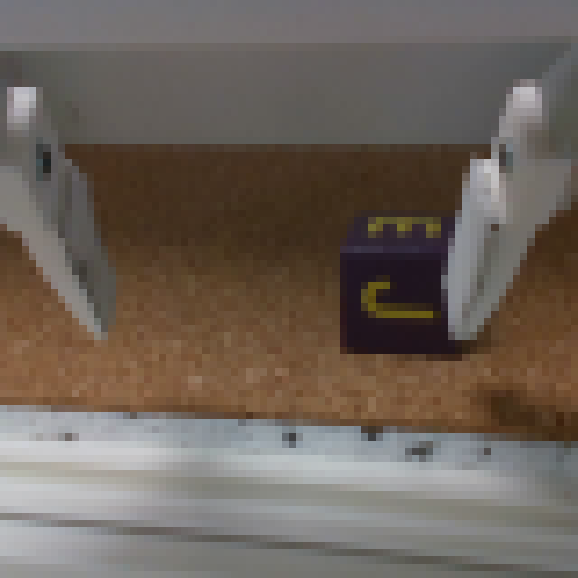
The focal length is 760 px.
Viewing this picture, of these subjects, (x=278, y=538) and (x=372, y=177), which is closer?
(x=278, y=538)

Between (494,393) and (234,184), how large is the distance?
234mm

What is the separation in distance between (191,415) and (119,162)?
0.29 meters

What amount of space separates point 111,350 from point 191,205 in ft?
0.48

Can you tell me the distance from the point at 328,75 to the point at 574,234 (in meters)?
0.22

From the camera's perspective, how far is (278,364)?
226 mm

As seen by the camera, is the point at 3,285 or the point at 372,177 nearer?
the point at 3,285

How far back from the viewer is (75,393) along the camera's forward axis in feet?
0.72

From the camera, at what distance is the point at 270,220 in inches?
13.77

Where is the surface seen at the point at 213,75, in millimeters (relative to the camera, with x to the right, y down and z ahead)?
(-48, -136, 485)

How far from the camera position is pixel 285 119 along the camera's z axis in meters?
0.49

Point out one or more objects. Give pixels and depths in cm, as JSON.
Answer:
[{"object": "purple block", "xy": [393, 285], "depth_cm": 21.7}, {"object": "white ledge", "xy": [285, 487], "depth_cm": 19.4}]

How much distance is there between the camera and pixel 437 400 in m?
0.20

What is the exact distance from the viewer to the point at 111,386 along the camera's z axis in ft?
0.72

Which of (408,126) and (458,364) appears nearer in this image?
(458,364)

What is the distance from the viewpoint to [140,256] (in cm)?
31.3

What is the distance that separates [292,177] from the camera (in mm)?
418

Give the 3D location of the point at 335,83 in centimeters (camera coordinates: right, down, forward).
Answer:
(3.0, -13.0, 47.8)
